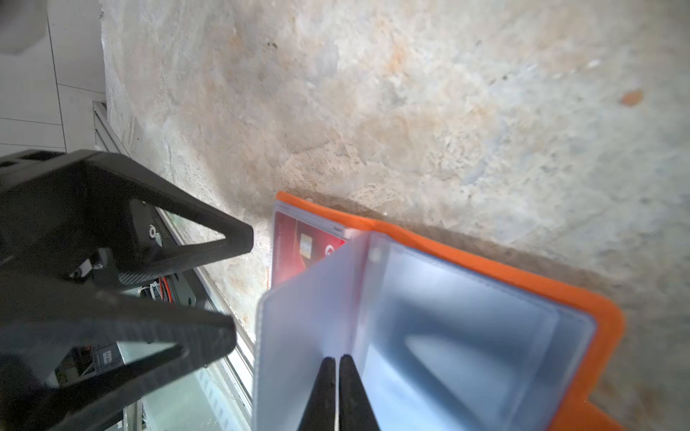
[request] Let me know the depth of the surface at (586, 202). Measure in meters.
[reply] 0.068 m from the camera.
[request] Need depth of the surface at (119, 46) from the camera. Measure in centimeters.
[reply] Estimated at 28.4 cm.
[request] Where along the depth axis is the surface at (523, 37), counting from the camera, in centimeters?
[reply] 7.1 cm.
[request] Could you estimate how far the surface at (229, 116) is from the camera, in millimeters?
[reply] 170 mm from the camera.
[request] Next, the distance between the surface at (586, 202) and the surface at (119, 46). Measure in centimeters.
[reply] I'd say 43.5 cm.
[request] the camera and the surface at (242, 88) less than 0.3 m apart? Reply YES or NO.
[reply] YES
